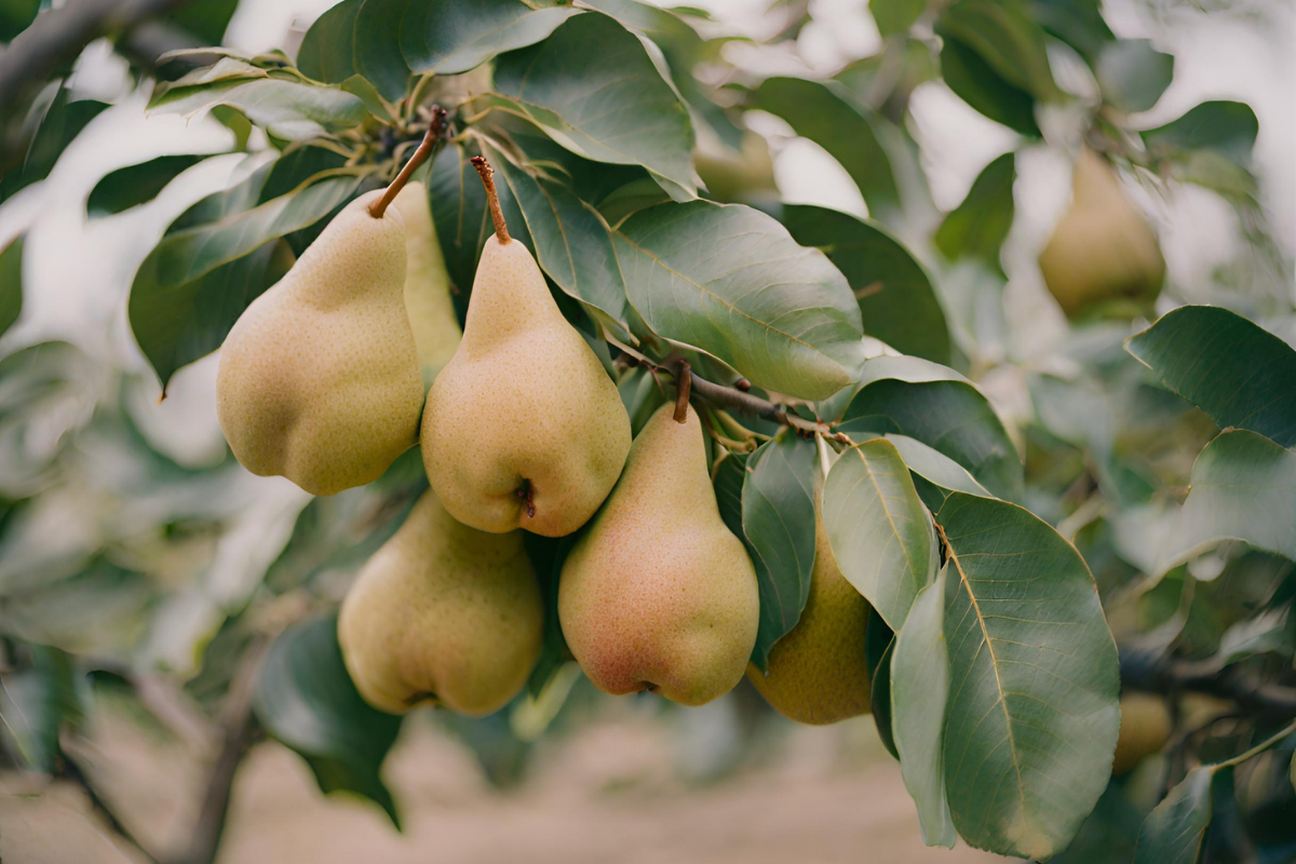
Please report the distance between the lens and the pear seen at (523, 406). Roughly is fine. About 0.30 m from the camera.
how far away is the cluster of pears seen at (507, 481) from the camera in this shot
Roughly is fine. That's 0.30 m.
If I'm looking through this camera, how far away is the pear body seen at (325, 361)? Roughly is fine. I'd estimate 0.30 m.
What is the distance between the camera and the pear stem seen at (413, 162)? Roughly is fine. The pear stem seen at (413, 162) sits about 0.31 m away.
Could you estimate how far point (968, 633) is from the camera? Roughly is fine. Approximately 0.31 m.
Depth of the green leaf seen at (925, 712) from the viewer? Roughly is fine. Estimated at 0.28 m.
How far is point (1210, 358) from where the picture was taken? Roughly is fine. It's roughly 0.34 m from the lens.
